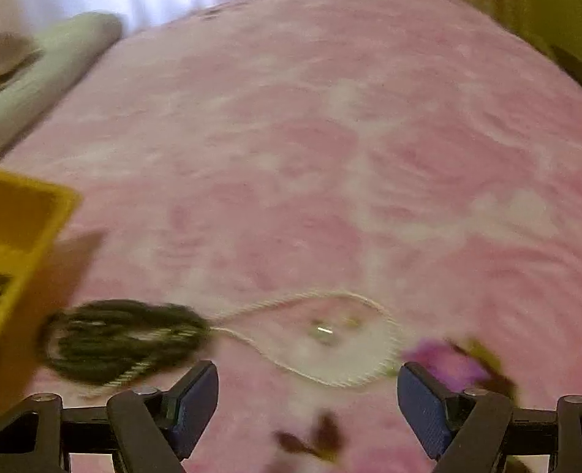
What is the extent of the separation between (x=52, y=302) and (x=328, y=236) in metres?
0.205

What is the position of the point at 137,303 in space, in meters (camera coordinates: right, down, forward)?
(-0.092, 0.039, 0.263)

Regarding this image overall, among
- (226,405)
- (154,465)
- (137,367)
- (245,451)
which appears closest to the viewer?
(154,465)

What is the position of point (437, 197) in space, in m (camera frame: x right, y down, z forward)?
(0.093, -0.026, 0.283)

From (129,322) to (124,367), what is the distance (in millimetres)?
34

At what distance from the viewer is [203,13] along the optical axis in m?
1.133

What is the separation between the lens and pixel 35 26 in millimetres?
1678

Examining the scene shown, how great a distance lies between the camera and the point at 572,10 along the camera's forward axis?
146.6 centimetres

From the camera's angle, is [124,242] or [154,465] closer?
[154,465]

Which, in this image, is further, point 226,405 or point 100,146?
point 100,146

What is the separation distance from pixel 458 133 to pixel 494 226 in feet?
0.387

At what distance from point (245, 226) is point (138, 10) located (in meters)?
1.750

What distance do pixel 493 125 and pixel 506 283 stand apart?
0.173m

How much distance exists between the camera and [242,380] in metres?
0.215

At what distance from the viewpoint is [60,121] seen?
2.311ft

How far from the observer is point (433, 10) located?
65.7cm

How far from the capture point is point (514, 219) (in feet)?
0.811

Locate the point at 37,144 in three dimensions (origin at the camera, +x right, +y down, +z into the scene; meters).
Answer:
(-0.405, -0.151, 0.644)

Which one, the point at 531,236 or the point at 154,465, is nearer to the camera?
the point at 154,465

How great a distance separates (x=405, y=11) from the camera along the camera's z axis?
2.263ft

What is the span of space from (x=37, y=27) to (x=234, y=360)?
209.8cm

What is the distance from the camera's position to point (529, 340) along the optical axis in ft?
0.608

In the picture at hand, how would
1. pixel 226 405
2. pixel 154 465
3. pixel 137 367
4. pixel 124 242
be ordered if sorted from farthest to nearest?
pixel 124 242 → pixel 137 367 → pixel 226 405 → pixel 154 465
